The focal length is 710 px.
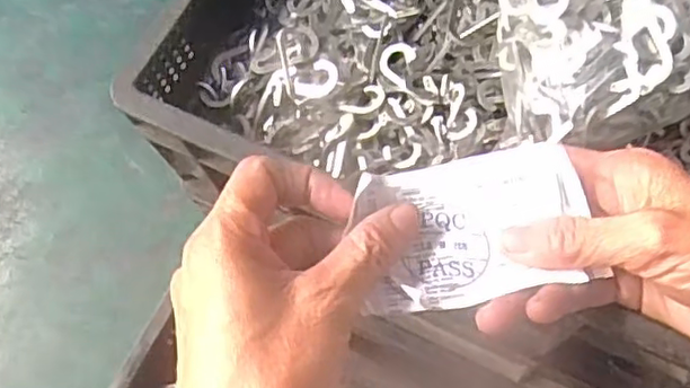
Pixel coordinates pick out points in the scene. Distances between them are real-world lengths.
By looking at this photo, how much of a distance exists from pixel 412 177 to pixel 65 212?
63.4 centimetres

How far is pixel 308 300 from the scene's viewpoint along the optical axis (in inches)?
9.29

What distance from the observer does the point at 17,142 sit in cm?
86.4

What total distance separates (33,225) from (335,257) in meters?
0.666

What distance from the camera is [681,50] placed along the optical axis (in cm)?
29.9

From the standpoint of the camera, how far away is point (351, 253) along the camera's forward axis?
25.3 cm

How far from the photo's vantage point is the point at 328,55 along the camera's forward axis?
379mm

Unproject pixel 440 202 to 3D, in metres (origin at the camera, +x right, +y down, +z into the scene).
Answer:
(0.038, 0.003, 0.285)

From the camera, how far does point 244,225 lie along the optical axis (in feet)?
0.806

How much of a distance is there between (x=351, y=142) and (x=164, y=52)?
0.339 feet

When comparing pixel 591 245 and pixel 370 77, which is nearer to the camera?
pixel 591 245

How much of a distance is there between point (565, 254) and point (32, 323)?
0.662 meters

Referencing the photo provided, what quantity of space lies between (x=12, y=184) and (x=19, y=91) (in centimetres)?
12.6

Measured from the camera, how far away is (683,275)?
244 millimetres

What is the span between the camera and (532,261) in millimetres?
273

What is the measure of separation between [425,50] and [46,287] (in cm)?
58.0

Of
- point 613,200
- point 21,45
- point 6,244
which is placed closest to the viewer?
point 613,200

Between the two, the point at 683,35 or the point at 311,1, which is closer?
the point at 683,35

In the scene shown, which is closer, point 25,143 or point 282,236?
point 282,236

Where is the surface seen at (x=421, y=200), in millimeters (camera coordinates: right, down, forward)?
(31, 2, 285)

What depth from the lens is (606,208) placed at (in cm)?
28.0

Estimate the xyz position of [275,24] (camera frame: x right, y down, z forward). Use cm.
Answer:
(-3.7, -9.2, 38.6)

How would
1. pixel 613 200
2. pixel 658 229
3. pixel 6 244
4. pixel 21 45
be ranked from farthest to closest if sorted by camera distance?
pixel 21 45, pixel 6 244, pixel 613 200, pixel 658 229
